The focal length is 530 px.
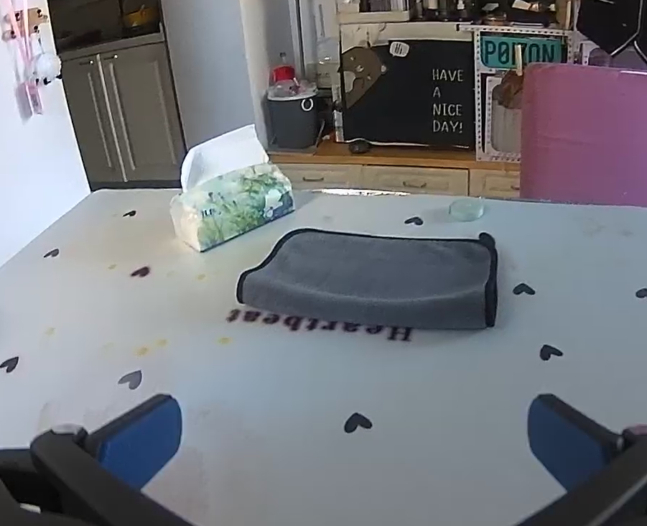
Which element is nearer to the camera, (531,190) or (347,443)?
(347,443)

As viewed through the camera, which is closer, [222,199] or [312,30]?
[222,199]

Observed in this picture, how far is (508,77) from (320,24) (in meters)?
1.105

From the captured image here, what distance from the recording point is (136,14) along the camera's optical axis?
2.395 metres

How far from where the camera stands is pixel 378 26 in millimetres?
2156

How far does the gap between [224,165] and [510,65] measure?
5.291 feet

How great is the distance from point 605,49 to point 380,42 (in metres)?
0.962

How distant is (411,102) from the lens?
2.276m

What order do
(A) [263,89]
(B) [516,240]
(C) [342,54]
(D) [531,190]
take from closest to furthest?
(B) [516,240], (D) [531,190], (C) [342,54], (A) [263,89]

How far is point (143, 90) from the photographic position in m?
2.595

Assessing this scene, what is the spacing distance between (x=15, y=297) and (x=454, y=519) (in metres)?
0.687

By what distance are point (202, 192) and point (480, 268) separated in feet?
1.331

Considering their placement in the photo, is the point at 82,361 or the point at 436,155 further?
the point at 436,155

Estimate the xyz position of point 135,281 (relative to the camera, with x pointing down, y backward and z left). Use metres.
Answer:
(0.025, -0.725, 0.267)

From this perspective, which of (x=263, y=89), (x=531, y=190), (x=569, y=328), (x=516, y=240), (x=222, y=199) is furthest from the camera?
(x=263, y=89)

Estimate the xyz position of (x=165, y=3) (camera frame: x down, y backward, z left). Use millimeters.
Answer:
(-1234, -2272, 772)

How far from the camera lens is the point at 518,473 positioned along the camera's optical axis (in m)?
0.398

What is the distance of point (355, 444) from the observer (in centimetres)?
45.1

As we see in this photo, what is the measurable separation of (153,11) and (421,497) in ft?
8.635

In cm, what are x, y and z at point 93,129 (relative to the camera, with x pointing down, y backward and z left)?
(-76.3, -281.8, 133.2)

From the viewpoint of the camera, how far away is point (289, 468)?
1.426ft

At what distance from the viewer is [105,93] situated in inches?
104.82

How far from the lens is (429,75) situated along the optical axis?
85.75 inches
